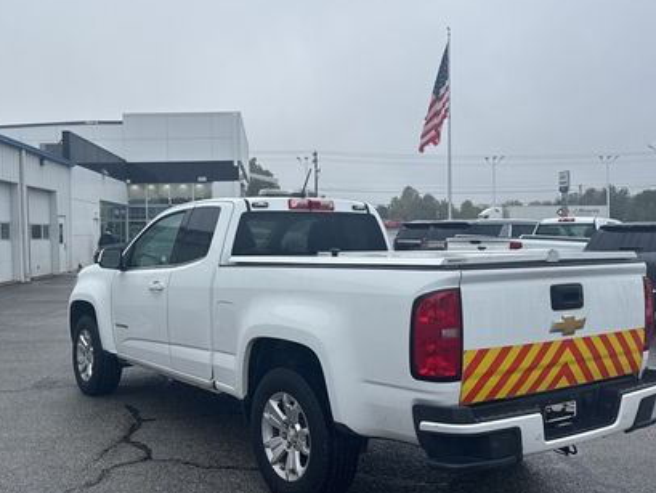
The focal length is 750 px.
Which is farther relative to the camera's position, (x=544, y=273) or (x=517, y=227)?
(x=517, y=227)

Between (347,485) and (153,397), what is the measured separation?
3587mm

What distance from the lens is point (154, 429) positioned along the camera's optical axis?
20.6 feet

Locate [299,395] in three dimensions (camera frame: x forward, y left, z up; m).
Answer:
(4.38, 0.17, -0.87)

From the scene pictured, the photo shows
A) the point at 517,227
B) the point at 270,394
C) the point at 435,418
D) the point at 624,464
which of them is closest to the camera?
the point at 435,418

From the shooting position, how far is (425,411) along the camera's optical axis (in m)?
3.74

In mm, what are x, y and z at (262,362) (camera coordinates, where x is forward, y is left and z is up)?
(4925, 436, -762)

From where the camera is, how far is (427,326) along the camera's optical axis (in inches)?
146

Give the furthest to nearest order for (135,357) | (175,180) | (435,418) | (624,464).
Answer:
(175,180) > (135,357) > (624,464) > (435,418)

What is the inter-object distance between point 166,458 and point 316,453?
1693 millimetres

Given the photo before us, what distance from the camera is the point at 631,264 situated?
183 inches

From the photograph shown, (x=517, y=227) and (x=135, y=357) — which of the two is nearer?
(x=135, y=357)

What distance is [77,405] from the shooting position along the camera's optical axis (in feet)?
23.4

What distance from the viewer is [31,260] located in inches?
1050

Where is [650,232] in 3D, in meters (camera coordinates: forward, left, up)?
(12.41, -5.13, 0.23)

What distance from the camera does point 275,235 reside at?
579cm

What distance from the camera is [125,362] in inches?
274

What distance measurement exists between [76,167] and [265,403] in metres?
29.2

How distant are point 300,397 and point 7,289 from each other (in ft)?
66.5

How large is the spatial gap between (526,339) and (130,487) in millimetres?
2711

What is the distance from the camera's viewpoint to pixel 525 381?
399cm

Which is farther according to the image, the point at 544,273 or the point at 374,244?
the point at 374,244

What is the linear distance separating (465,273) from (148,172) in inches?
1659
